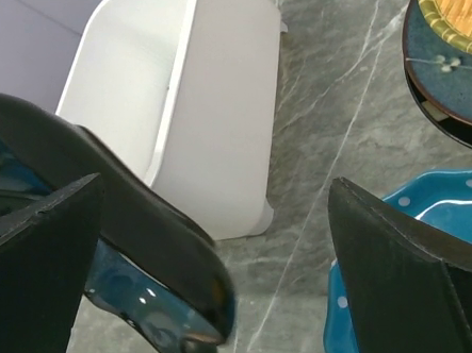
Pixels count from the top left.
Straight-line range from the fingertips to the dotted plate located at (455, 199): 21 centimetres.
